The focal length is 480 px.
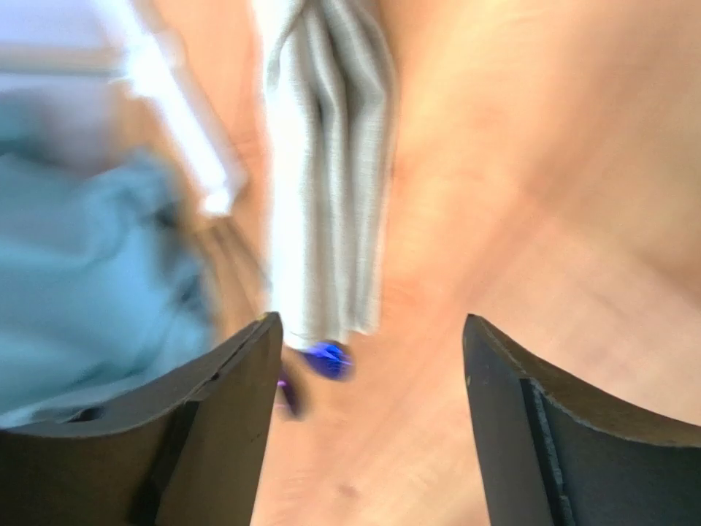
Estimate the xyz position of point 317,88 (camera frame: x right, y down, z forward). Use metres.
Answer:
(-0.018, -0.097, 0.264)

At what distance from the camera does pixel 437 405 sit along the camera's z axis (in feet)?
0.937

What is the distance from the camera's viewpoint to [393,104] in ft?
0.870

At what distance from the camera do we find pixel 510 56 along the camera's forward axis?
209mm

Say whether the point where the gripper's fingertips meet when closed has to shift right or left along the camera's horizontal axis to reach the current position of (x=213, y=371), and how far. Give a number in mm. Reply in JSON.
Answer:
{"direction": "left", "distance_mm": 35}

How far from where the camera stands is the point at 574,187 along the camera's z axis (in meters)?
0.199

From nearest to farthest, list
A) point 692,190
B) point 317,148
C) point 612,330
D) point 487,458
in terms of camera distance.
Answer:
1. point 487,458
2. point 692,190
3. point 612,330
4. point 317,148

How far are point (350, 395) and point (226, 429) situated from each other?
265 mm

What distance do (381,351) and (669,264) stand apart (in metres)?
0.182

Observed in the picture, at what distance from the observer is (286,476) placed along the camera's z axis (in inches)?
17.76

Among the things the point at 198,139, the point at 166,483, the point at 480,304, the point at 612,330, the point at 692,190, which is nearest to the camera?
the point at 166,483

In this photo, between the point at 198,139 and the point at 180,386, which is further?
the point at 198,139

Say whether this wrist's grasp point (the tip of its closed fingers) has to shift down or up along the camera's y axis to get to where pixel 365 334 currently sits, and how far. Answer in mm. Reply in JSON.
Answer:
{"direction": "down", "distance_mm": 28}

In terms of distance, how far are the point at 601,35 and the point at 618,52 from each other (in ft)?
0.034

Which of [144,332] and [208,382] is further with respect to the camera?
[144,332]

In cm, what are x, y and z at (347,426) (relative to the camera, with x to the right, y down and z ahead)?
(-0.2, 12.4, 36.0)

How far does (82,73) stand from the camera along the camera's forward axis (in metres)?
0.465

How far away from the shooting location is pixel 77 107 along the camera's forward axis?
0.596 m

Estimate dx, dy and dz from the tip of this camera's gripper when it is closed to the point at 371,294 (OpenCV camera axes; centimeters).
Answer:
(0.7, 0.0, 16.2)

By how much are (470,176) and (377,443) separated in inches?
8.06

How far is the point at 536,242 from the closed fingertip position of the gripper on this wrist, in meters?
0.109

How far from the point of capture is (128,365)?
1.750ft

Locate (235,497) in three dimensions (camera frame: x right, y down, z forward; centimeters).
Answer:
(-2.4, 5.0, 10.1)

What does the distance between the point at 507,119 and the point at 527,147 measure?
16mm

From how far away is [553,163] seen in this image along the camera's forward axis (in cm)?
20.4

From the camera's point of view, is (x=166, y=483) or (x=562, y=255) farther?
(x=562, y=255)

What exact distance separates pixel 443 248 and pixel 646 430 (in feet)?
0.646
